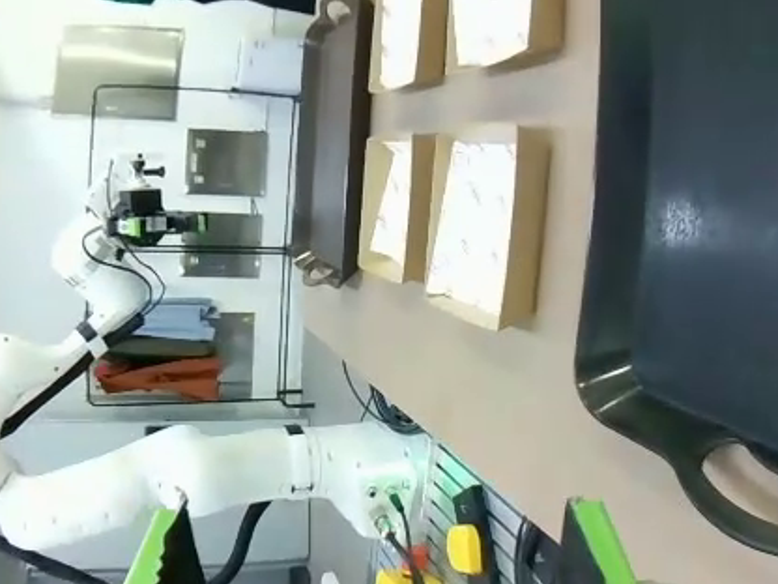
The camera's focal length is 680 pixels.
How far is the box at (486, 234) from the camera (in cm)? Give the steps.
Real size ≈ 14.8 cm
Edge pixels: (480, 326), (494, 126)
Apparent size = √((494 − 480)² + (326 − 126)²) = 200 px
Distance from the camera = focal length × real size ÷ apparent size = 680 × 14.8 ÷ 200 = 50.3 cm
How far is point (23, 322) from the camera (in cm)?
381.2
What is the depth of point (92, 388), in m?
4.025
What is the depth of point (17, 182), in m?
3.675
